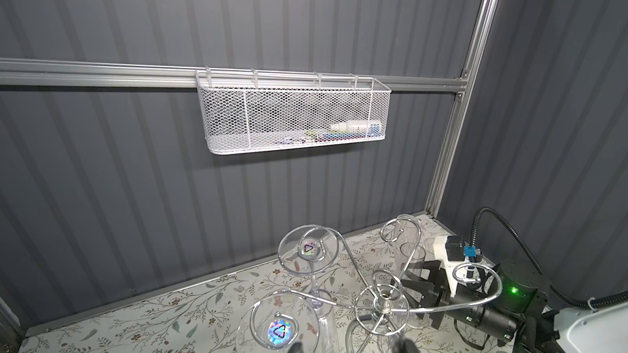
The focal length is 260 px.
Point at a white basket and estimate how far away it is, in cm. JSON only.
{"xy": [268, 110], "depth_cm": 48.0}
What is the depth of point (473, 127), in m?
0.883
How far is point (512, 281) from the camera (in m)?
0.394
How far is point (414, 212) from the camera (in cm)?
108.3
